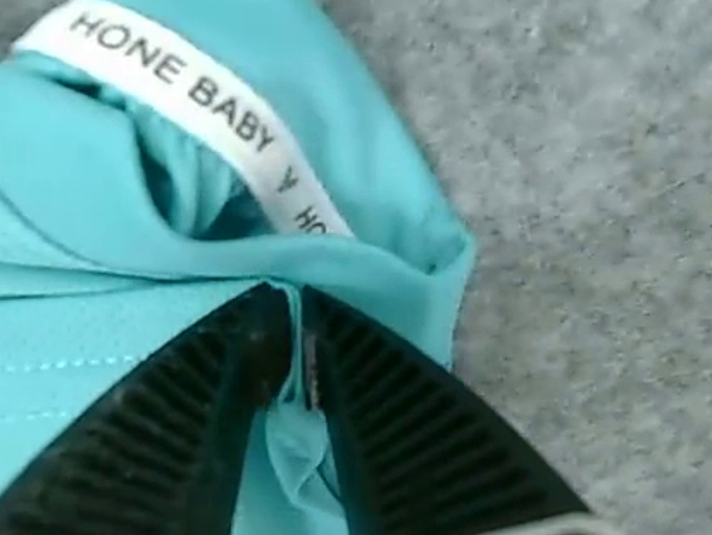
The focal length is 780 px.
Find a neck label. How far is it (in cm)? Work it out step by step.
Pixel: (192, 104)
Edges: (51, 11), (335, 207)
Size in the image = √((335 − 51)² + (207 − 11)²) = 345 px
True size ≈ 4.9 cm
Distance from the camera = focal length × true size ÷ size in the image = 780 × 4.9 ÷ 345 = 11.1 cm
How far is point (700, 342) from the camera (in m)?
0.143
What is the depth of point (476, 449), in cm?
9.3
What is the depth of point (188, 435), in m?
0.095
